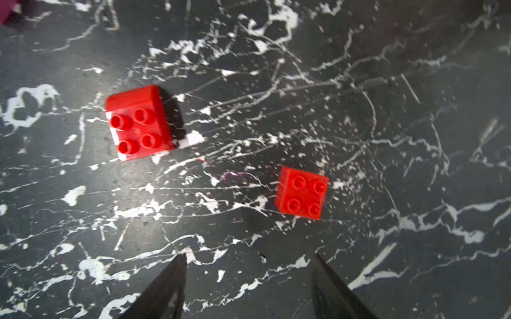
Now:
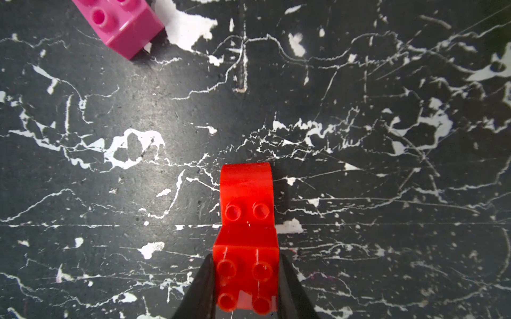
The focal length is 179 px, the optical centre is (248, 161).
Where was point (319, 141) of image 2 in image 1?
[194, 56]
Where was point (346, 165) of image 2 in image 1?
[223, 71]
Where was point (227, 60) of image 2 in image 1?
[93, 4]
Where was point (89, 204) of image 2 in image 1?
[2, 170]
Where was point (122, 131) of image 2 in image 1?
[14, 92]
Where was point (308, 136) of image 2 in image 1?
[184, 55]
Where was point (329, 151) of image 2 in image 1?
[205, 63]
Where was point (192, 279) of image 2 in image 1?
[119, 212]
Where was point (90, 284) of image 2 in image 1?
[25, 246]
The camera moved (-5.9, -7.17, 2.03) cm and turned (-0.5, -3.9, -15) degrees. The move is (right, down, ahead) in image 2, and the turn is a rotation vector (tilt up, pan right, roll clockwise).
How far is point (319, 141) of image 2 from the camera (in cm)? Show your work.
Match in image 1: (194, 56)
Lens distortion: small, but non-square pixels can throw off triangulation
Depth by eye ~ 12.0 cm
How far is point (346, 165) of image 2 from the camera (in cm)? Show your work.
Match in image 1: (223, 71)
Lens distortion: small, but non-square pixels can throw off triangulation
Depth by eye ~ 12.2 cm
